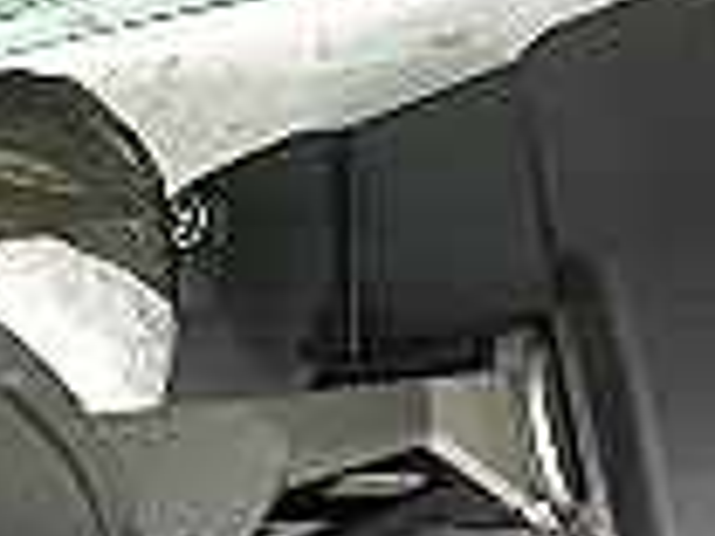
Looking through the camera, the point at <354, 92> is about eight hundred eighty-five millimetres away.
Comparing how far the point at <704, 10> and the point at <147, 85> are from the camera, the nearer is the point at <704, 10>.
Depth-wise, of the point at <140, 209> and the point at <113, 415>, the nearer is the point at <113, 415>.
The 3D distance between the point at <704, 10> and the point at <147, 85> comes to nine hundred eighty-three millimetres.
